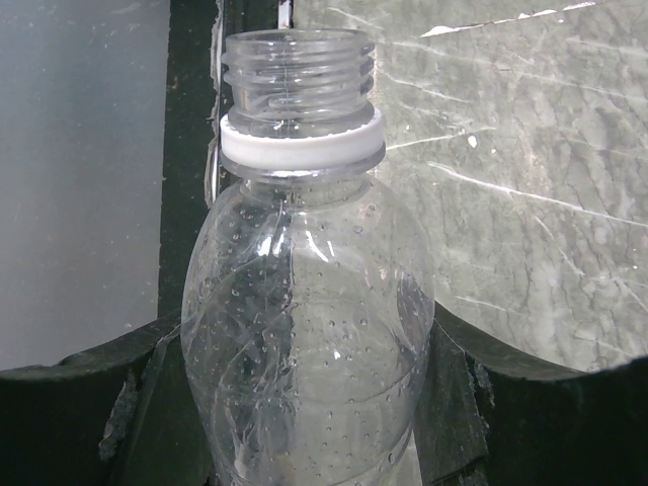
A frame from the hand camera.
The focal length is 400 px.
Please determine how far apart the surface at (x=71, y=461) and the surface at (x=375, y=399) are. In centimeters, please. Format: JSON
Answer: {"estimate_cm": 5.2}
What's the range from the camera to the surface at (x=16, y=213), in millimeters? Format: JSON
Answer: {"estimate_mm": 394}
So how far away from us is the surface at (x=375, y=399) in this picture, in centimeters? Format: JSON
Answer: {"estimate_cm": 7.8}
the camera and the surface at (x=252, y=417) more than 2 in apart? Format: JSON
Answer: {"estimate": true}
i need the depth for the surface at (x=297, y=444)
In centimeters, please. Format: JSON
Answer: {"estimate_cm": 7.8}
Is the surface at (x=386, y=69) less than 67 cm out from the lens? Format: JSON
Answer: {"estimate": true}
